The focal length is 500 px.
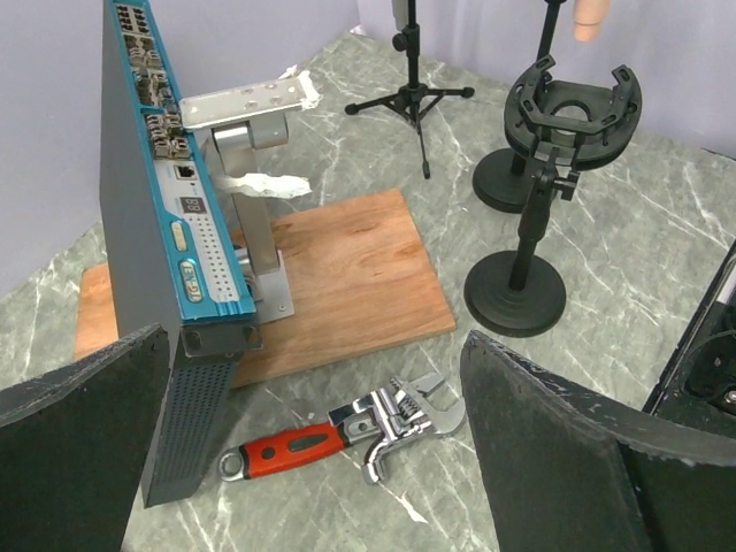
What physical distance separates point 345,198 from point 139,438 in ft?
1.914

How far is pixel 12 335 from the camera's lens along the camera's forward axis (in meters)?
0.602

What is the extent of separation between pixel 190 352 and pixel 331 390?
293mm

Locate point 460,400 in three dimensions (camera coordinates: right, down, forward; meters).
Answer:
(0.091, 0.124, 0.500)

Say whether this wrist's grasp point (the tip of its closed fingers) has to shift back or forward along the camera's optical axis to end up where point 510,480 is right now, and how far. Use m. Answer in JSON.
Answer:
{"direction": "back", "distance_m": 0.039}

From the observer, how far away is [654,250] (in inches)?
23.54

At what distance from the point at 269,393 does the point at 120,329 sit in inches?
7.07

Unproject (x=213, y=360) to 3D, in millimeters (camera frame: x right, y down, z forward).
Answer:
(-95, 52, 298)

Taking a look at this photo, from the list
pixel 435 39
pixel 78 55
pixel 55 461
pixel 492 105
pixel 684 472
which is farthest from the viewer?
pixel 435 39

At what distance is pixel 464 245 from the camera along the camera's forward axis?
0.625 meters

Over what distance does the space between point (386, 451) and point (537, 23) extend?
645 millimetres

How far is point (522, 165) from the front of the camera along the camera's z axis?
65.1cm

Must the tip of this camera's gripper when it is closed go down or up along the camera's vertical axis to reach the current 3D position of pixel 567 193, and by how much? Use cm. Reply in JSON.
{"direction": "up", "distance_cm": 8.8}

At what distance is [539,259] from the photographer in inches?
23.14

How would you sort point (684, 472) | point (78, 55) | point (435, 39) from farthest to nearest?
point (435, 39), point (78, 55), point (684, 472)

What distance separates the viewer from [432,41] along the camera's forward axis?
2.881 ft

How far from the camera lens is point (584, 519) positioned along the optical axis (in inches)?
3.09

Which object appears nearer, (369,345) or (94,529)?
(94,529)

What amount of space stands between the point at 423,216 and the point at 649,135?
1.110ft

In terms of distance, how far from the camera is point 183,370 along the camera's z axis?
294 mm

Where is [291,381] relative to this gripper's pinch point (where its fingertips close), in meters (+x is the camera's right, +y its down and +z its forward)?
(-0.068, 0.097, 0.391)

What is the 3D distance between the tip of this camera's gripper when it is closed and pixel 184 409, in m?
0.225

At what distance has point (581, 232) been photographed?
621mm

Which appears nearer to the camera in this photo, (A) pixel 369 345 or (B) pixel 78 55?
(A) pixel 369 345

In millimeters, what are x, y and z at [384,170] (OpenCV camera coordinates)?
(22, -149, 711)

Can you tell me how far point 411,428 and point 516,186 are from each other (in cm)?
34.7

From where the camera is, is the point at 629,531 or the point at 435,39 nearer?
the point at 629,531
